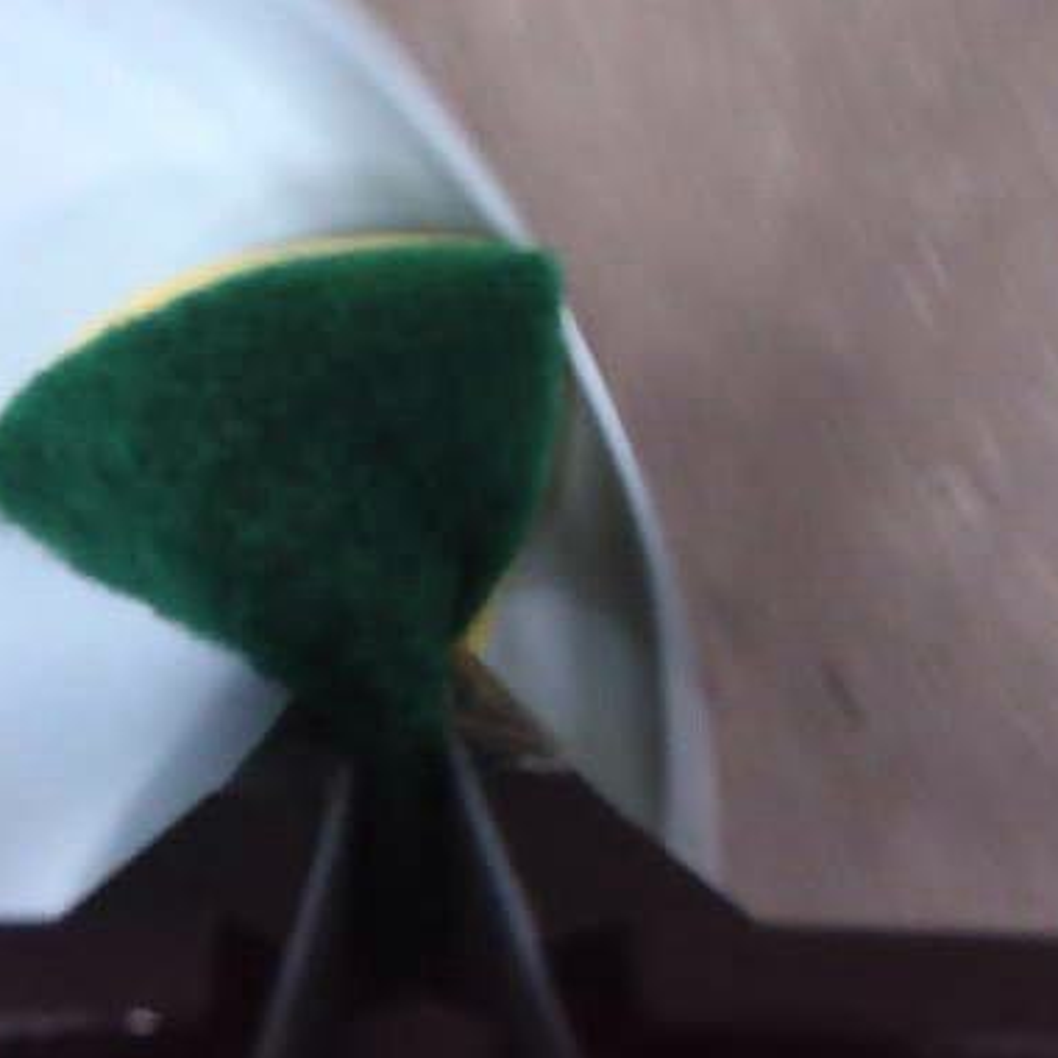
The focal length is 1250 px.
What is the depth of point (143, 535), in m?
0.120
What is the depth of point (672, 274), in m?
0.248
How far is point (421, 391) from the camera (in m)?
0.128
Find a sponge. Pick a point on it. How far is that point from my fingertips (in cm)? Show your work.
Where the fingertips would meet: at (396, 681), depth ≈ 13.4 cm
Sponge: at (299, 455), depth ≈ 11.9 cm
Ahead = object depth - fingertip depth = 11.9 - 13.4 = -1.5 cm
Right of the fingertips ≈ -0.9 cm
Down from the fingertips ≈ -2.4 cm
Total distance = √(ahead² + right² + down²) = √((-1.5)² + (-0.9)² + (-2.4)²) = 3.0 cm
